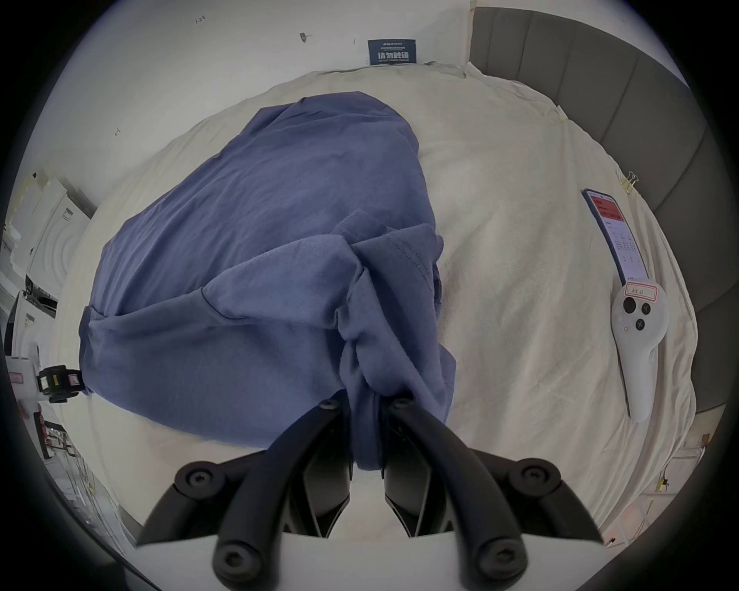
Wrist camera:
distance pixel (257, 329) and pixel (378, 430)
Answer in centimetres.
Answer: 10.7 centimeters
Has pixel (278, 228) got more than 41 centimeters of space between it and the camera?
Answer: No
Work out how far pixel (430, 142) is from the camera's viewpoint. Answer in centimetres.
Answer: 19.7 centimeters
Pixel (378, 430) is how far from the camera, in centimetres?
Answer: 8.8 centimeters
Distance from camera to pixel (321, 255): does it exceed 30 centimeters?
Answer: No
How long would a straight line from pixel (321, 255) to pixel (313, 379) be, in centimetres?
Answer: 7.5 centimeters
